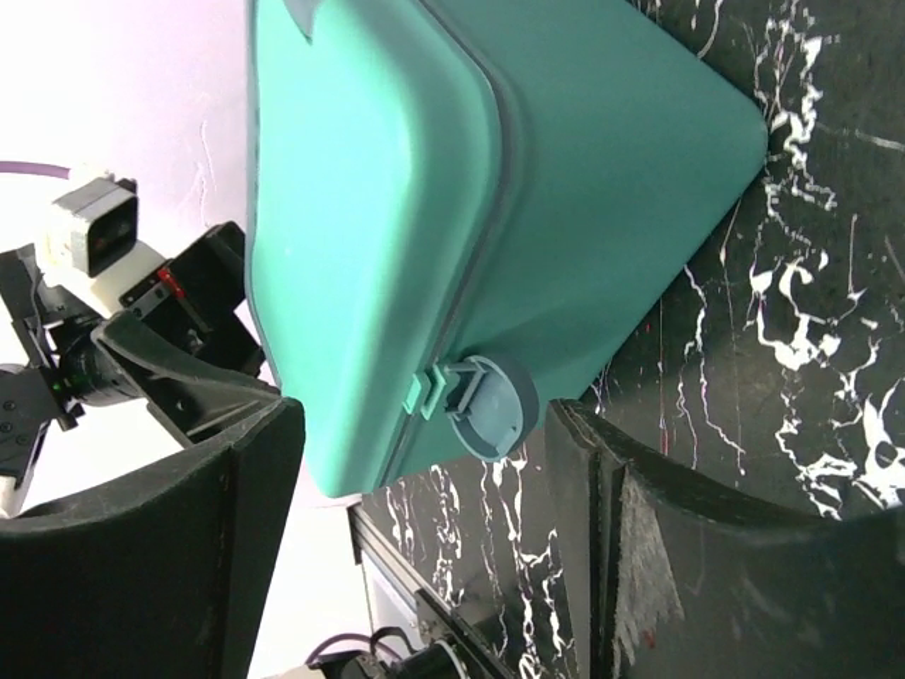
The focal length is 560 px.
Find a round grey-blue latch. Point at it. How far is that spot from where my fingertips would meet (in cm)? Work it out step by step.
Where the fingertips would meet: pixel (423, 407), depth ≈ 14.9 cm
Round grey-blue latch: pixel (495, 403), depth ≈ 20.9 cm
Ahead = object depth - fingertip depth = 20.9 - 14.9 = 6.0 cm
Right of the fingertips ≈ 2.4 cm
Down from the fingertips ≈ 0.5 cm
Straight-line distance = √(ahead² + right² + down²) = √(6.0² + 2.4² + 0.5²) = 6.5 cm
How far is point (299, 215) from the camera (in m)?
0.209
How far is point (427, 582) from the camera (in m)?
0.604
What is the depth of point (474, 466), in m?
0.457
